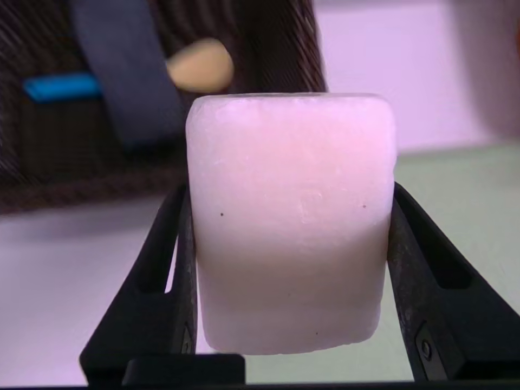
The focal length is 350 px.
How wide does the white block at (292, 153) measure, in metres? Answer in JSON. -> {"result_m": 0.063}
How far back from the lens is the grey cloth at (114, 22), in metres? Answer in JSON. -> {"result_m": 0.286}
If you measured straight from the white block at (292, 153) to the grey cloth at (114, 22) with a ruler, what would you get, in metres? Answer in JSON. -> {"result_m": 0.258}
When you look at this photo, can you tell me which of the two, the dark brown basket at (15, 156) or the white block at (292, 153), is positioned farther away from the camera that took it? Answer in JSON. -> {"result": "dark brown basket"}
